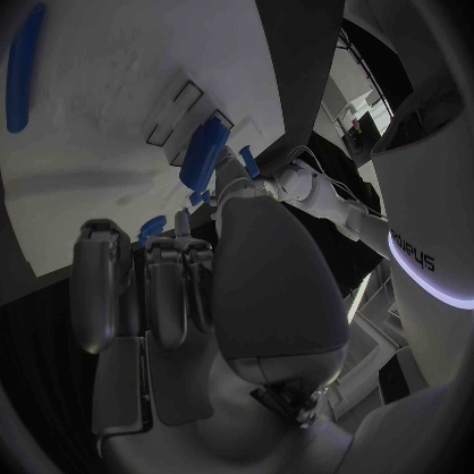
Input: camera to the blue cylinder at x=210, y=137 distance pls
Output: About 5.0 inches.
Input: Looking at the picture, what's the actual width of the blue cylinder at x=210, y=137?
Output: About 1.0 inches.
